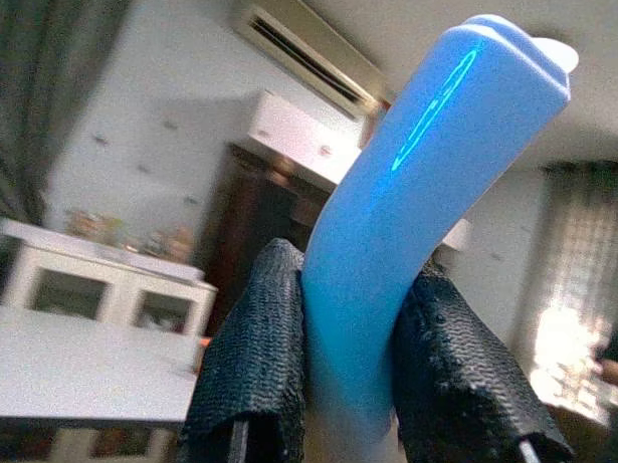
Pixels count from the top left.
<question>Depth estimate for the blue dustpan handle at column 420, row 196, please.</question>
<answer>7.0 centimetres</answer>
<question>I want to know how far pixel column 468, row 61 is from the camera.</question>
<answer>6.7 centimetres</answer>
<question>Depth estimate for pixel column 442, row 380, please.</question>
<answer>5.7 centimetres</answer>
<question>Need depth of pixel column 394, row 318 from the camera.</question>
<answer>7.4 centimetres</answer>
<question>Give me the range from the camera to pixel column 377, row 198.</question>
<answer>7.0 centimetres</answer>
<question>how about pixel column 386, row 132, is it farther than 15 centimetres from the camera
(Y/N)</question>
<answer>N</answer>
<question>Give the 3D distance separating the blue dustpan handle at column 420, row 196 and pixel column 394, row 318.</question>
<answer>2.2 centimetres</answer>
